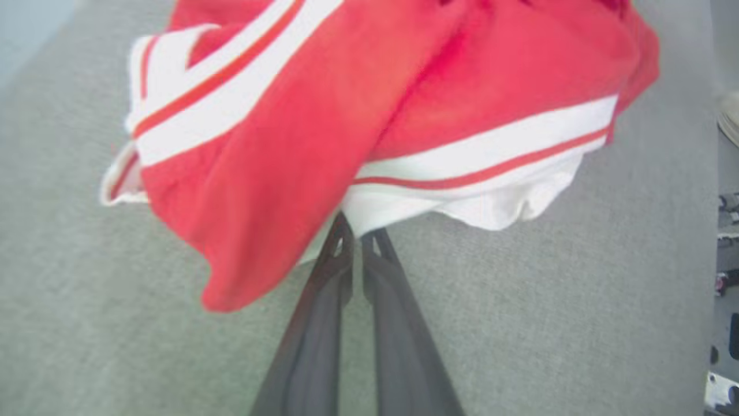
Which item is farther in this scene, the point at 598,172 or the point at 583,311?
the point at 598,172

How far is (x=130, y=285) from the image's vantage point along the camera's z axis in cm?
12.8

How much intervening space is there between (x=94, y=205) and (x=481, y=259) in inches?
7.84

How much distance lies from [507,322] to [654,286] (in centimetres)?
9.6

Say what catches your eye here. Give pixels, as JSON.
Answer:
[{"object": "garment", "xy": [404, 75]}]

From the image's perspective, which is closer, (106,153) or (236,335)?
(236,335)

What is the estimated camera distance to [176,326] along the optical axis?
0.122m

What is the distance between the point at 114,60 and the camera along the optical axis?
177mm

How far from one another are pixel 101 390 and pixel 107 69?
0.185m

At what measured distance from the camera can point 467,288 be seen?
0.134 m

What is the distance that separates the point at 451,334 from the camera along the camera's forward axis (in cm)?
12.7

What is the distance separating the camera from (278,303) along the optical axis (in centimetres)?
12.6

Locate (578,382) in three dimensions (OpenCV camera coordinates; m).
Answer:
(0.102, 0.088, 0.129)

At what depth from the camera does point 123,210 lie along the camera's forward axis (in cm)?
13.9

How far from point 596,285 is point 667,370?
0.058 metres

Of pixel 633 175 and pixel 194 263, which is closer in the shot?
pixel 194 263

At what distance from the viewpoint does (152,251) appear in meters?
0.133

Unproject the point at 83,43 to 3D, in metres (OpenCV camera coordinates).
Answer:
(-0.200, -0.111, 0.188)
